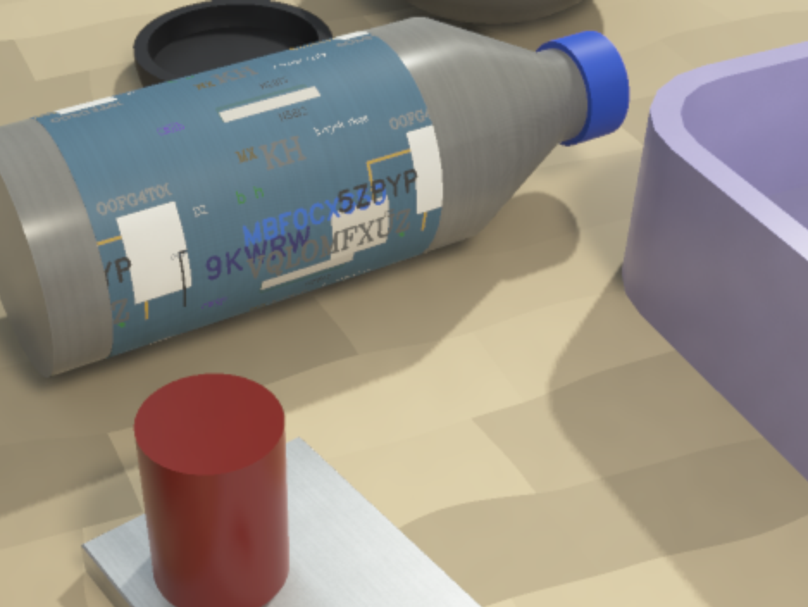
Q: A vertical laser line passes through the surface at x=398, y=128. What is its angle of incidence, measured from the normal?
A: Approximately 49°
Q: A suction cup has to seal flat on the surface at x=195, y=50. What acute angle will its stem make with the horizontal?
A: Approximately 90°
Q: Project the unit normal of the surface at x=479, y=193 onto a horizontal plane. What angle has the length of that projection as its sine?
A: Approximately 87°
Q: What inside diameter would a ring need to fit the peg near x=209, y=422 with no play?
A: Approximately 2.9 cm
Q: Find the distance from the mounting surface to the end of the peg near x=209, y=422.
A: Approximately 4.0 cm
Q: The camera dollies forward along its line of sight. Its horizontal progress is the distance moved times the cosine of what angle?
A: Approximately 37°
